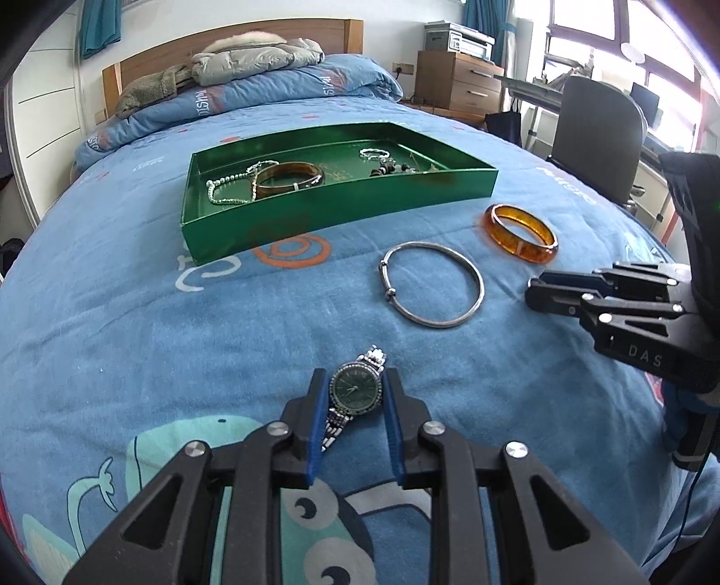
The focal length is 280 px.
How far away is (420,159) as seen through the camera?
12.87 inches

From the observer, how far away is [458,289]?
165 mm

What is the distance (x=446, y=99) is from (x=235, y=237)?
1.822m

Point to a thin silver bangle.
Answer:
[431,290]

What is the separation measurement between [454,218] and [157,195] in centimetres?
34.1

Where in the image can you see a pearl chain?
(224,191)

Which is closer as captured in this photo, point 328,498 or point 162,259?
point 328,498

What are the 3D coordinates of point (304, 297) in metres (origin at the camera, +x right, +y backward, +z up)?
(-0.030, -0.156, 0.004)

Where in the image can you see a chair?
(598,134)

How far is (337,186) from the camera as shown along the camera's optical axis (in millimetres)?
182

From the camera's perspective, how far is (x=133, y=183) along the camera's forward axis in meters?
0.314

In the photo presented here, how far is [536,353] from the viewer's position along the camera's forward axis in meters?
0.135

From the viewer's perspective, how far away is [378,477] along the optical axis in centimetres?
9.8

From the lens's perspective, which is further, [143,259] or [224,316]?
[143,259]

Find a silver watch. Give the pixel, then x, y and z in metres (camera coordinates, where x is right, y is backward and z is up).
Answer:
(355, 390), at (0.000, -0.114, -0.037)

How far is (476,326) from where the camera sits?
14.7 centimetres

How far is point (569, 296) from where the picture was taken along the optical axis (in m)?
0.132

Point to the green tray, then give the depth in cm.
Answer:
(314, 211), 18.7 cm

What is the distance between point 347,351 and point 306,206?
4.18 inches

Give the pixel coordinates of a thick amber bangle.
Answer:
[520, 231]

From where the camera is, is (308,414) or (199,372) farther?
(199,372)

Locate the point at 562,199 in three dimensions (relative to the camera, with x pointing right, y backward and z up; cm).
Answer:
(31.0, -30.8, 15.7)

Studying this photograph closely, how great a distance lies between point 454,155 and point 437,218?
14.3 centimetres
